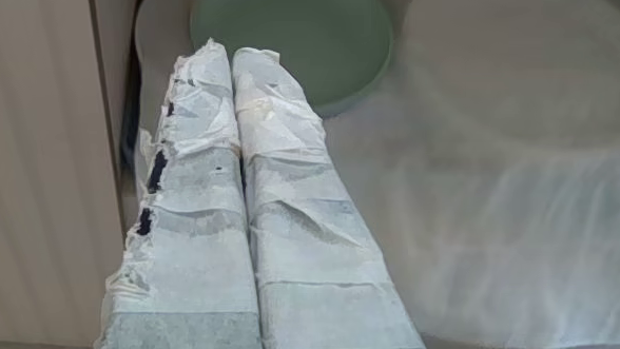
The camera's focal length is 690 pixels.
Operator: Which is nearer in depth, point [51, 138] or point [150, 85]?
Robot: point [51, 138]
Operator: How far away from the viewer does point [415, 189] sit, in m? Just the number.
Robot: 0.654
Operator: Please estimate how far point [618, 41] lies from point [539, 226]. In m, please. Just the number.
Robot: 0.211
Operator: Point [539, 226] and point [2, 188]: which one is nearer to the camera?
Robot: point [2, 188]
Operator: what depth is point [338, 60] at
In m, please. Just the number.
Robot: 0.681
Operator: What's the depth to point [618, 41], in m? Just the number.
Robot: 0.744
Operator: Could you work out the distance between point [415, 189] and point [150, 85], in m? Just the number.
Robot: 0.259
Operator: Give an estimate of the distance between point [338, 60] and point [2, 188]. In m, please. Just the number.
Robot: 0.340
